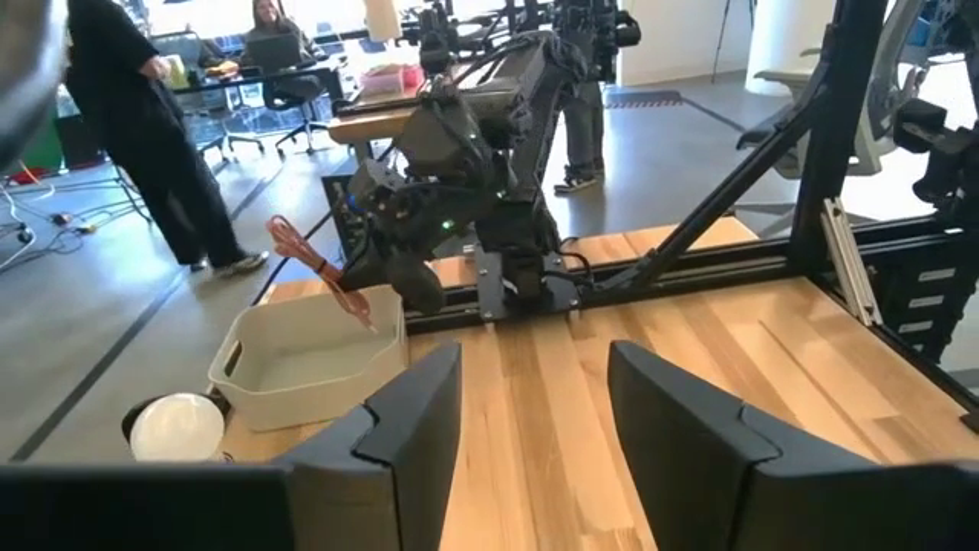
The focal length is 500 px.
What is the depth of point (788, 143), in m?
0.540
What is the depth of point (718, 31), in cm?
450.3
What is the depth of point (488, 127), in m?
0.460
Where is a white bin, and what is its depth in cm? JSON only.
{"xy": [317, 361], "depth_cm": 61.0}
